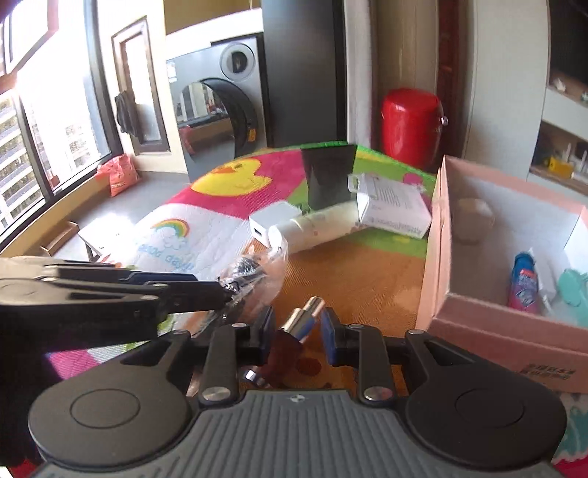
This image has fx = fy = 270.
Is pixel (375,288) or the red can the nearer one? Pixel (375,288)
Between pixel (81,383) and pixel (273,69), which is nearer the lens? Pixel (81,383)
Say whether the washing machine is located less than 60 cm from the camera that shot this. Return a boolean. False
